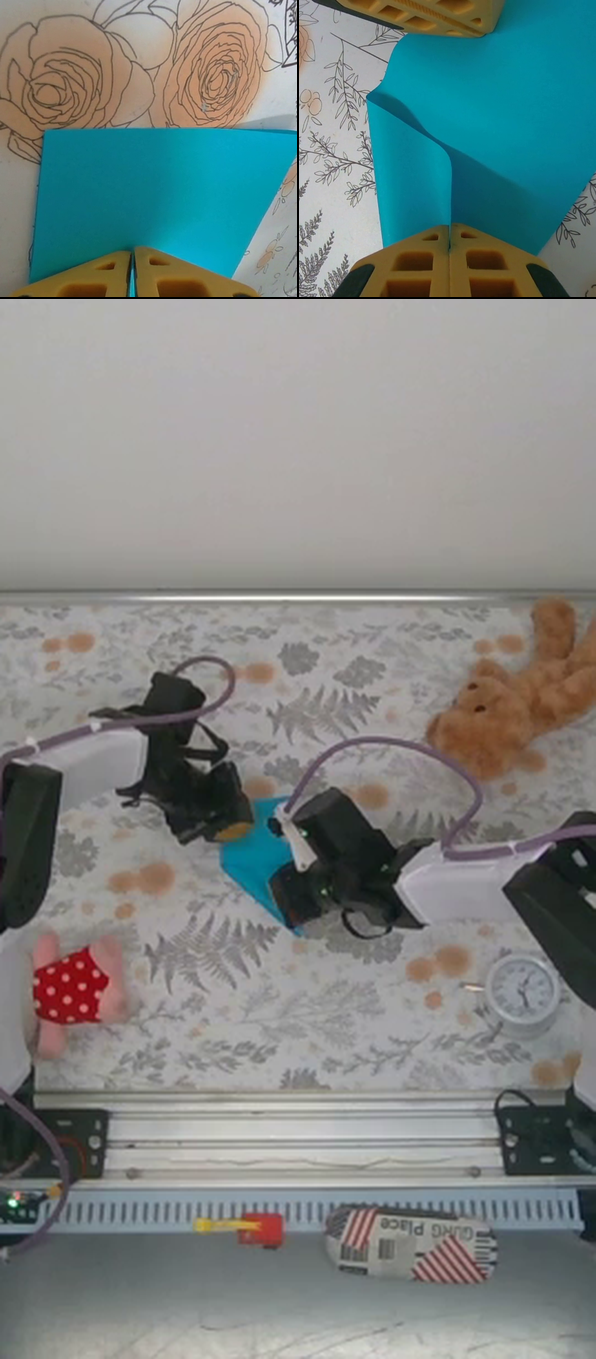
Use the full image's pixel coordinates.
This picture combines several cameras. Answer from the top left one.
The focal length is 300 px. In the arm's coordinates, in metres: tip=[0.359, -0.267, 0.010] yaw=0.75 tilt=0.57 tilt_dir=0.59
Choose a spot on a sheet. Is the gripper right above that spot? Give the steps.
Sheet: pixel (167, 193)
Spot straight below the gripper: (129, 259)
Error right in the image ≈ 0.011 m
Error up in the image ≈ 0.024 m
Image right, in the arm's axes = (cos(yaw), sin(yaw)) = (cos(0.75), sin(0.75)) = (0.732, 0.682)
Image up, in the arm's axes = (-sin(yaw), cos(yaw)) = (-0.682, 0.732)
Move = error right × image right + error up × image up = 0.011 × (0.732, 0.682) + 0.024 × (-0.682, 0.732) = (-0.008, 0.025) m
Target = tip + move = (0.359, -0.267) + (-0.008, 0.025) = (0.351, -0.242) m
Length of the move = √((-0.008)² + 0.025²) = 0.026 m
Lined up (within 0.02 m)? 0.026 ≥ 0.02, so no
